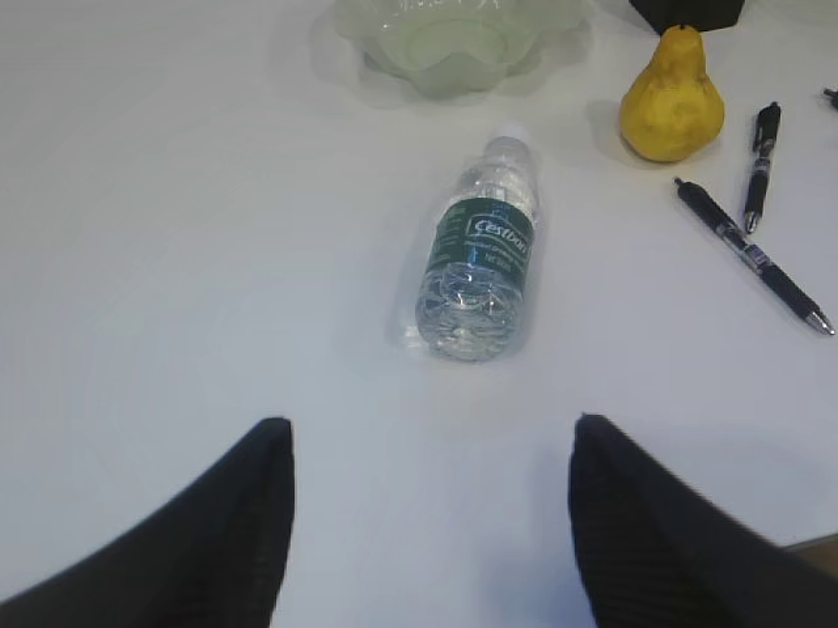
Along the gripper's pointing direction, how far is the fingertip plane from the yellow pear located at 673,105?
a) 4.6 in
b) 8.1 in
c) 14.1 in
c
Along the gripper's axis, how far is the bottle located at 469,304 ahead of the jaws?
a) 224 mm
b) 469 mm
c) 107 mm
a
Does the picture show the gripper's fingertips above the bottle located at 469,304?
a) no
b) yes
a
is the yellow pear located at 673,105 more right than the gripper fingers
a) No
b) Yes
b
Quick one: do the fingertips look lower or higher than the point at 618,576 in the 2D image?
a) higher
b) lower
a
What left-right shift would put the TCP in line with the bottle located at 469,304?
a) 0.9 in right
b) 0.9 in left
a
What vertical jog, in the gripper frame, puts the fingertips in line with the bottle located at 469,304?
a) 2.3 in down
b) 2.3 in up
a
